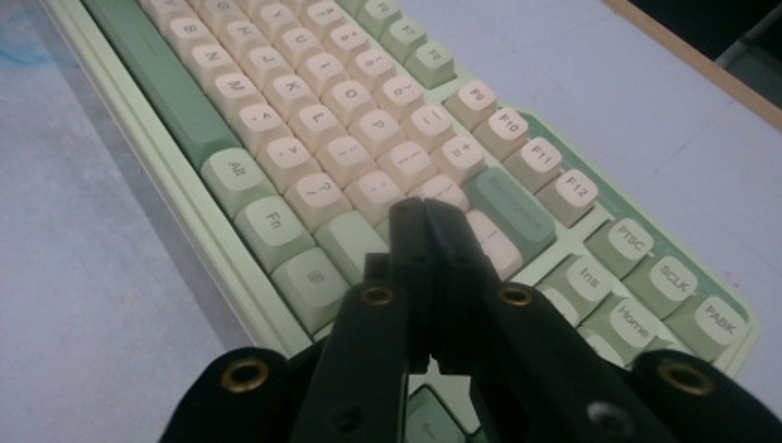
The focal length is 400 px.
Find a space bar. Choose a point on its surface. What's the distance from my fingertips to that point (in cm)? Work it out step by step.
Where the fingertips would meet: at (421, 244), depth: about 11.2 cm
Space bar: at (200, 130), depth: about 14.0 cm
Ahead = object depth - fingertip depth = 14.0 - 11.2 = 2.8 cm
Right of the fingertips: about -7.5 cm
Down from the fingertips: about -3.8 cm
Straight-line distance = sqrt(ahead^2 + right^2 + down^2) = sqrt(2.8^2 + (-7.5)^2 + (-3.8)^2) = 8.9 cm
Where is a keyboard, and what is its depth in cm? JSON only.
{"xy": [303, 113], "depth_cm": 15.3}
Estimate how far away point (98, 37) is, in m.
0.160
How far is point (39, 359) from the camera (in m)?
0.117
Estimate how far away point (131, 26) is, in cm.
15.9
